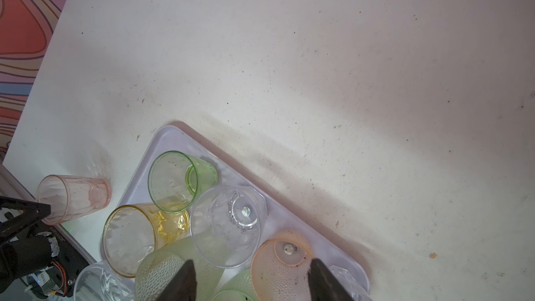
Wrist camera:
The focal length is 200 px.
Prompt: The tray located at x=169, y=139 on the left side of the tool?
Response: yes

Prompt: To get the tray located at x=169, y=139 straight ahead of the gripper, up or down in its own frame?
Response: down

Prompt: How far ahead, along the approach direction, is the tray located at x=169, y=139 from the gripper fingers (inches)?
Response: 10.2

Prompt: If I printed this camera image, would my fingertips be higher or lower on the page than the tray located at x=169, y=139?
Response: lower

